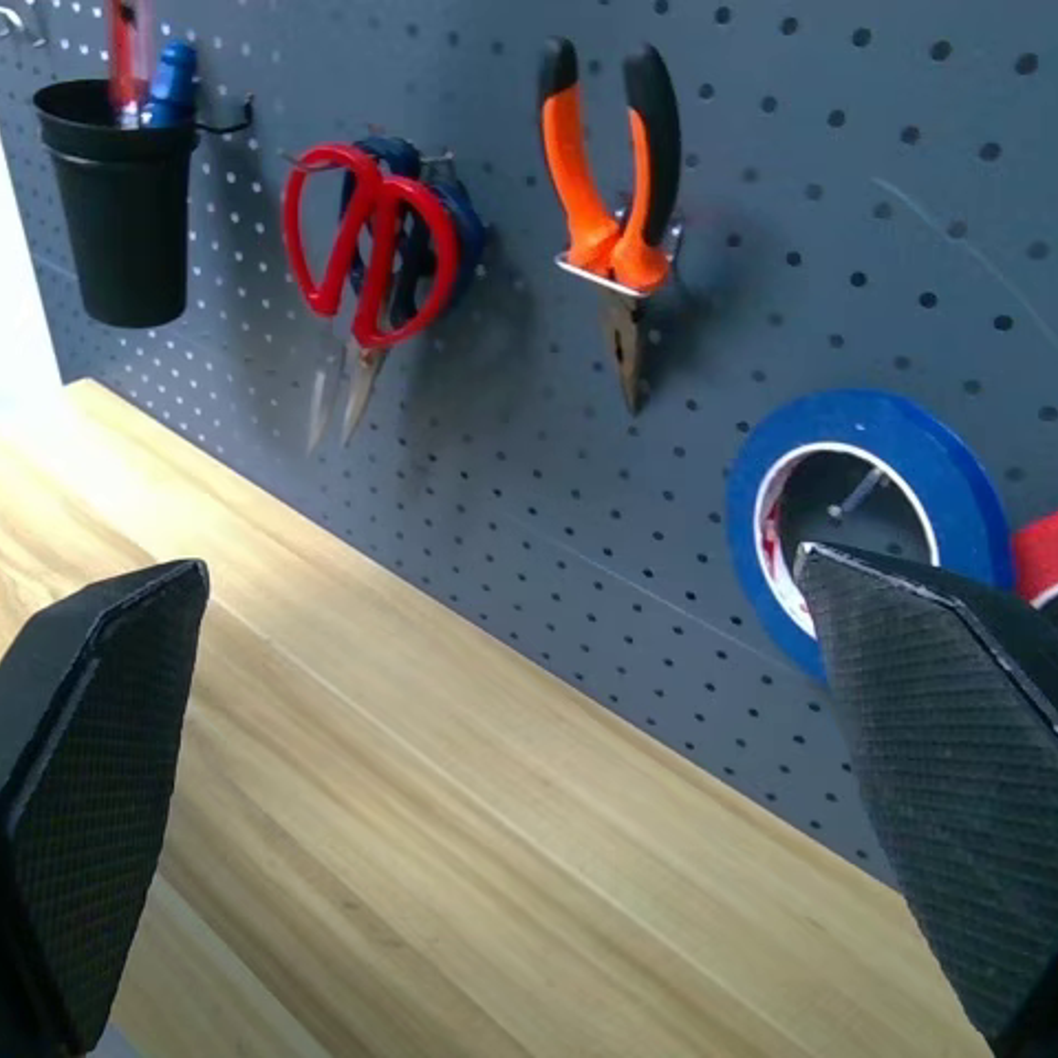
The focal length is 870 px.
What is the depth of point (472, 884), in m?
0.420
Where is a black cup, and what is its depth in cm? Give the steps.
Pixel: (122, 177)
Endpoints: (68, 213), (186, 185)
Apparent size = √((186 − 68)² + (213 − 185)²) = 121 px
Actual size ≈ 6.5 cm
Depth = focal length × actual size ÷ apparent size = 870 × 6.5 ÷ 121 = 46.7 cm
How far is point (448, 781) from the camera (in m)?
0.467
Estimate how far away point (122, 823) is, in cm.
7.7
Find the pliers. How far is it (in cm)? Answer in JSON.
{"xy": [618, 252], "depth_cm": 31.3}
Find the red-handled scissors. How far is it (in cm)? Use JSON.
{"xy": [382, 197], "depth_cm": 36.9}
